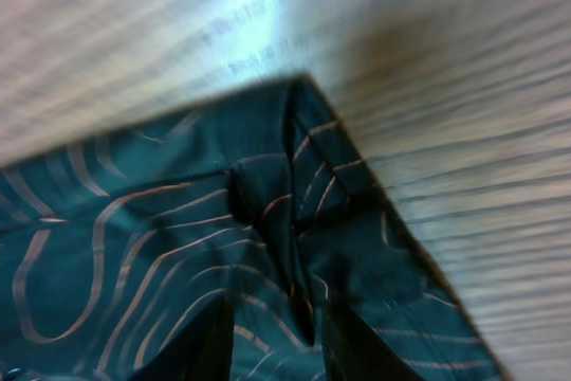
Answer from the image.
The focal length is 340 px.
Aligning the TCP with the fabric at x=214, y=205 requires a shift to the left.
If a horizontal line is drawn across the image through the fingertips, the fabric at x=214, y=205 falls above it.
